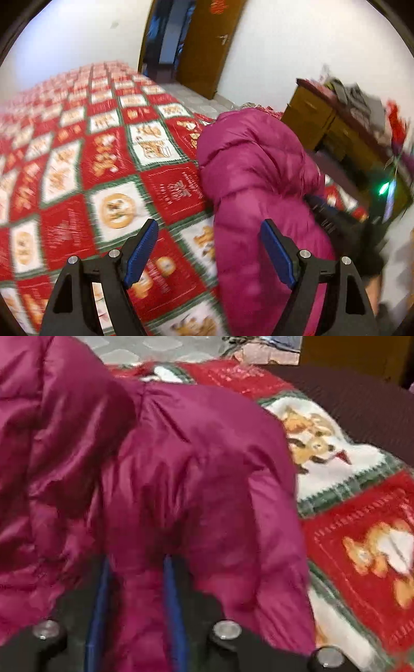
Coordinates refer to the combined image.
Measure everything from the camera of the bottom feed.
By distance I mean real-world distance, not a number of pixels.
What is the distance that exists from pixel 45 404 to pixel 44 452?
0.017m

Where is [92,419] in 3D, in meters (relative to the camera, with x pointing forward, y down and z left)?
(0.116, -0.030, 0.041)

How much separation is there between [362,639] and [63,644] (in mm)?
109

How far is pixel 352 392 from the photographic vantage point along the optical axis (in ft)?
0.870

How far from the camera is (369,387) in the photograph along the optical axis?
0.914 ft

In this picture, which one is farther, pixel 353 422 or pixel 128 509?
pixel 353 422

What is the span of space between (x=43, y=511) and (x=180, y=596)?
0.056 metres

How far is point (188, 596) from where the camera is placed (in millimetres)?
92

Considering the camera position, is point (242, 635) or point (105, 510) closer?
point (242, 635)

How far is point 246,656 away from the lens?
0.234ft

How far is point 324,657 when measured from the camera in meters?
0.073

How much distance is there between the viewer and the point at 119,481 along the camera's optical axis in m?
0.119

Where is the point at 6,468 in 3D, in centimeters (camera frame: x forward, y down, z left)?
(10.0, -1.1, 6.6)

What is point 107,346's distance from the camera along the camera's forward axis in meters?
1.712

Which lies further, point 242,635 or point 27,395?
point 27,395

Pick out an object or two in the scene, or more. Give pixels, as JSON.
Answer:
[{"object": "bedspread", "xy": [397, 545]}]

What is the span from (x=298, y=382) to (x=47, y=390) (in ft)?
0.683

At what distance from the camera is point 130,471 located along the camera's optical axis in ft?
0.398
